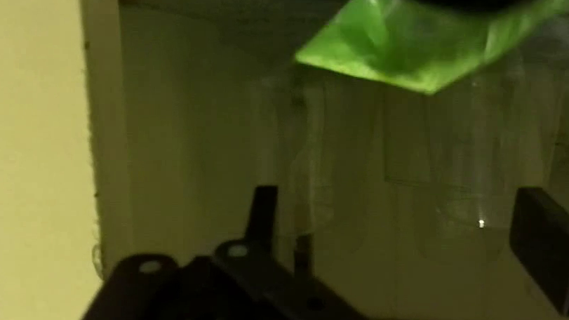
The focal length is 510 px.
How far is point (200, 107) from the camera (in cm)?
26.8
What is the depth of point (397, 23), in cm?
17.1
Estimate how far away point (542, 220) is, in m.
0.144
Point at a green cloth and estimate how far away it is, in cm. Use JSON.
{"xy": [403, 43], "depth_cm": 17.0}
